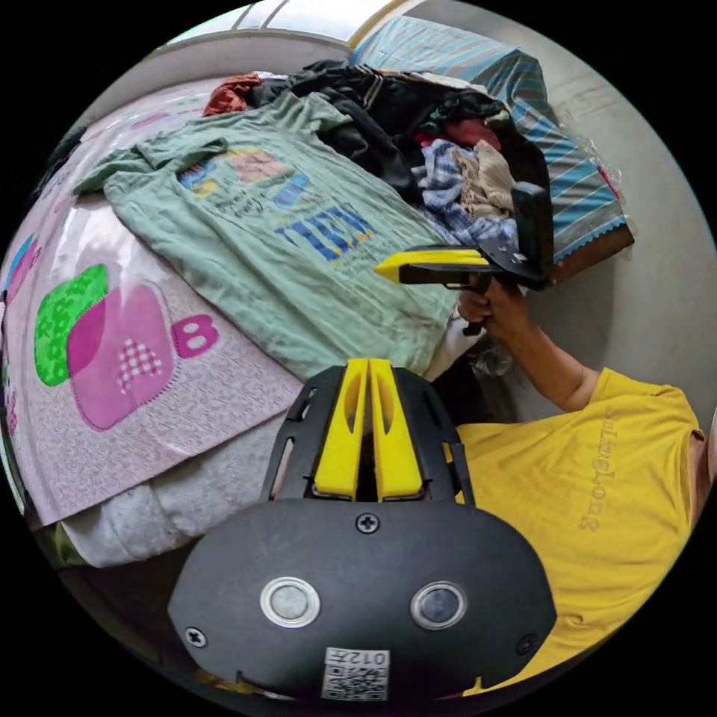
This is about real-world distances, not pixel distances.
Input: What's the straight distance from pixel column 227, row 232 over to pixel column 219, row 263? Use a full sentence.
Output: A string stretched from pixel column 227, row 232 to pixel column 219, row 263 would measure 5.2 centimeters.
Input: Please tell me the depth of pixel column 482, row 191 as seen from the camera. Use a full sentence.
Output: The distance from the camera to pixel column 482, row 191 is 45.0 centimeters.
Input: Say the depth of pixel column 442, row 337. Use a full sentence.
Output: Seen from the camera, pixel column 442, row 337 lies at a depth of 35.7 centimeters.
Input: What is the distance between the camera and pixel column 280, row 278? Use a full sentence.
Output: The camera sees pixel column 280, row 278 at a depth of 23.6 centimeters.
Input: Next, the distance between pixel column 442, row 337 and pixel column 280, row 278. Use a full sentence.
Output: Going straight from pixel column 442, row 337 to pixel column 280, row 278 covers 27.9 centimeters.
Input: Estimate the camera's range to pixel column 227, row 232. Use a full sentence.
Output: In this image, the depth of pixel column 227, row 232 is roughly 21.4 centimeters.
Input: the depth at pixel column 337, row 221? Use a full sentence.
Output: Pixel column 337, row 221 appears at a camera distance of 30.7 centimeters.
